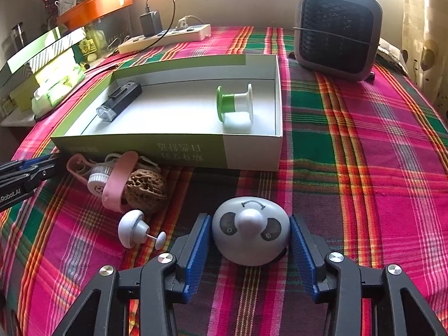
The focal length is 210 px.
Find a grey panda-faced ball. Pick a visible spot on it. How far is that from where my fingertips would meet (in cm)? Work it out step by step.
Where the fingertips would meet: at (249, 223), depth ≈ 12.9 cm
Grey panda-faced ball: at (250, 228), depth ≈ 10.3 cm
Forward = object depth − fingertip depth = 10.3 − 12.9 = -2.6 cm
Right of the fingertips ≈ 0.0 cm
Down from the fingertips ≈ -0.5 cm
Total distance = √(forward² + right² + down²) = √((-2.6)² + 0.0² + (-0.5)²) = 2.6 cm
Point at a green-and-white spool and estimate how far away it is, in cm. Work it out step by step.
Location: (228, 103)
Opposite edges: (216, 103), (252, 102)
Apparent span = √((252 − 216)² + (103 − 102)²) = 36 px
True span ≈ 3.0 cm
Distance from the camera = focal length × true span / apparent span = 210 × 3.0 / 36 = 17.5 cm
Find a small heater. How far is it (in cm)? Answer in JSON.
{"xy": [339, 21], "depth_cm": 18.7}
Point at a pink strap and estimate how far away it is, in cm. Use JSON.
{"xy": [113, 192], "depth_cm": 11.9}
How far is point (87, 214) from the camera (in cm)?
13.0
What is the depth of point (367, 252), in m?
0.109
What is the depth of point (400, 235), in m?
0.112
